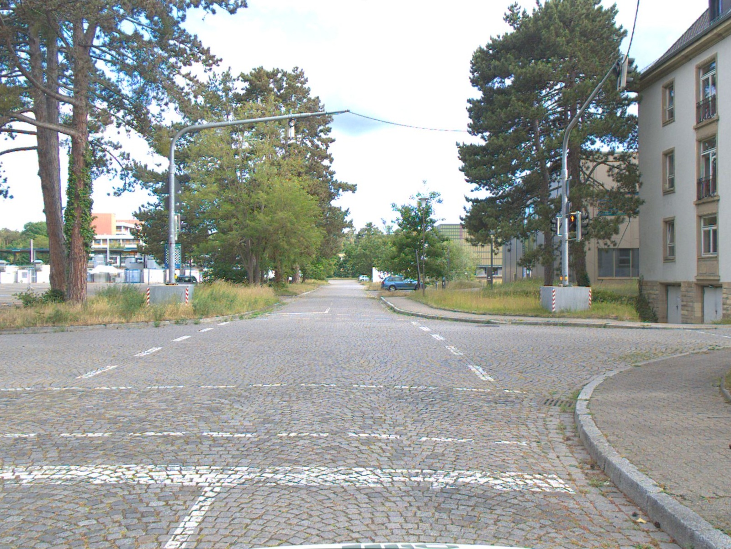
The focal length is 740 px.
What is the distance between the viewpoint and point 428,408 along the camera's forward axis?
28.3 ft

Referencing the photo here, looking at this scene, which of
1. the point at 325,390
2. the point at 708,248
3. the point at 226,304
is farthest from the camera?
the point at 708,248

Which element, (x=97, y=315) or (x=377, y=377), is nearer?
(x=377, y=377)

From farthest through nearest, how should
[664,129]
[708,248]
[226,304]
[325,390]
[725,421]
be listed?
1. [664,129]
2. [708,248]
3. [226,304]
4. [325,390]
5. [725,421]

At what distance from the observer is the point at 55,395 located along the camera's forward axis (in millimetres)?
9546

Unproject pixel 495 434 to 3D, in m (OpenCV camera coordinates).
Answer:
(1.30, 1.53, 7.38)

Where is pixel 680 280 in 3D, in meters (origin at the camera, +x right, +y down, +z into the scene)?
(16.23, 0.28, 38.13)

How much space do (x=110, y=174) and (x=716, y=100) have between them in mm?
27634

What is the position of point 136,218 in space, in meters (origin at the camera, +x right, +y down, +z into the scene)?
(-19.12, -4.41, 61.37)

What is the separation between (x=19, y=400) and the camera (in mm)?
9320

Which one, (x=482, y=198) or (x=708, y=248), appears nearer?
(x=708, y=248)

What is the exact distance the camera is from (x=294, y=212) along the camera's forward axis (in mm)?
57446

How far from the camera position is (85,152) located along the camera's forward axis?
25.3 metres

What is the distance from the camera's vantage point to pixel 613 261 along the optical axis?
67.8 meters

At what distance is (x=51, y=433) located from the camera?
719 centimetres

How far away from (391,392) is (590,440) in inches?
122

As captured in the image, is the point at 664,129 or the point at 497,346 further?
the point at 664,129

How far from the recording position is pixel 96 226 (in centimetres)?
2610

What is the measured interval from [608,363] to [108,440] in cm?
928

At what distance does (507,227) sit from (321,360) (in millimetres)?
27380

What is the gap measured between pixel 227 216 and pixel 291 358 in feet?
148

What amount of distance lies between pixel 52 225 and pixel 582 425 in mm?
22943

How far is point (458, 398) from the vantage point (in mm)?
9504
